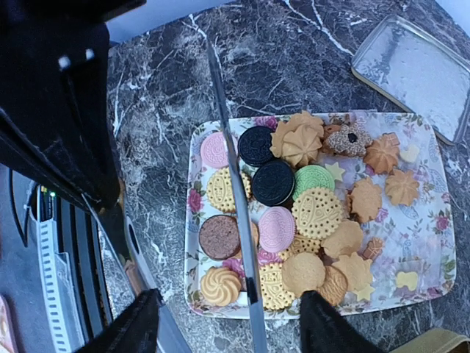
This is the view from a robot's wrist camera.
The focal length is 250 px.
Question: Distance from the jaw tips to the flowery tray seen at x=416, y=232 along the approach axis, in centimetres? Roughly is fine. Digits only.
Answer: 11

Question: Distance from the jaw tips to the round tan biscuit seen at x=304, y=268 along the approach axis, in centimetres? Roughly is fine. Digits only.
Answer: 9

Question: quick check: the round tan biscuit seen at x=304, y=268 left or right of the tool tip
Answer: right

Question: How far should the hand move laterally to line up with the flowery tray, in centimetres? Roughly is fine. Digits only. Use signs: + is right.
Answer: +20

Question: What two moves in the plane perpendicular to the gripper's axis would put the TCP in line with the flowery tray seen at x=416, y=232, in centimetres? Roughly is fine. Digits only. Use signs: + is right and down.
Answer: (+20, +6)

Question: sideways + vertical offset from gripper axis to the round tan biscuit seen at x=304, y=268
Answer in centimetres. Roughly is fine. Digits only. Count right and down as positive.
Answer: (+7, +8)

